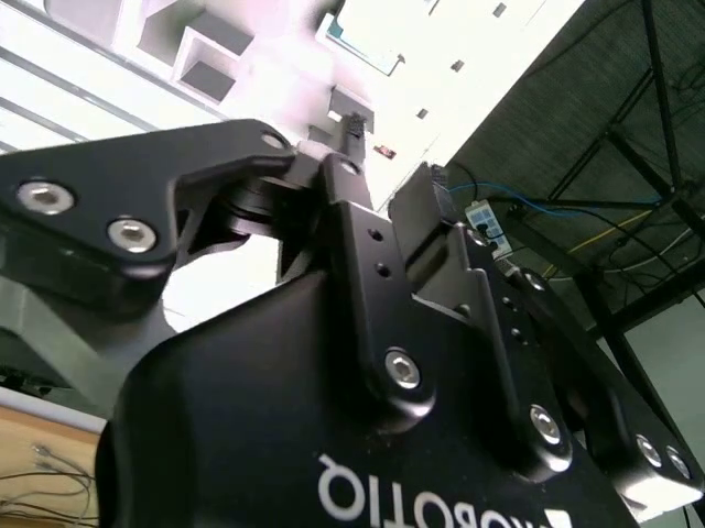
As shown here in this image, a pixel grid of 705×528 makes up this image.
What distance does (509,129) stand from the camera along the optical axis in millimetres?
1154

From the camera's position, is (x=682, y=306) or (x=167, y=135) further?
(x=682, y=306)

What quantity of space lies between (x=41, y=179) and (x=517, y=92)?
119.7cm

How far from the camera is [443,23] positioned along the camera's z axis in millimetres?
278

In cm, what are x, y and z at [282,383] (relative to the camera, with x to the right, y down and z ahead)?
(-1.0, 1.8, 6.7)

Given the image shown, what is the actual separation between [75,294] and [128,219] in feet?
0.05

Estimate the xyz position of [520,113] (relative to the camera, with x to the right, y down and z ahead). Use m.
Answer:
(0.441, -0.386, 1.126)

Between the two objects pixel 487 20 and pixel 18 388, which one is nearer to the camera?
pixel 487 20

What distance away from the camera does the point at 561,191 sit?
1.27 m

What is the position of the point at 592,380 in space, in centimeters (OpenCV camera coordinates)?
(5.6, 2.7, 10.0)

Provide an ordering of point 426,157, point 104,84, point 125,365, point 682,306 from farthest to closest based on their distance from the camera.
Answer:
point 682,306, point 426,157, point 104,84, point 125,365

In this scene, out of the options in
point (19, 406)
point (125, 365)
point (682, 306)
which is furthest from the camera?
point (682, 306)

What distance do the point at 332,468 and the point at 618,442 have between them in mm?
67

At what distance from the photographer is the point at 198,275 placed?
439mm

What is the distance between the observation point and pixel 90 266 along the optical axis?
0.06 m

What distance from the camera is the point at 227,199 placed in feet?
0.35

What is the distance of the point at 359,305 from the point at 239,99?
27.5 cm

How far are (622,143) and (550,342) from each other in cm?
125.7

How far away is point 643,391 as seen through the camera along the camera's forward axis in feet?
3.50

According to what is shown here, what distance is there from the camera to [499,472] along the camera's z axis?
0.245 ft

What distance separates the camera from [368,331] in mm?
73

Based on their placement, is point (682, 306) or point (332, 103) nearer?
point (332, 103)

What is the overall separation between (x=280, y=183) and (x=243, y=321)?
1.79 inches
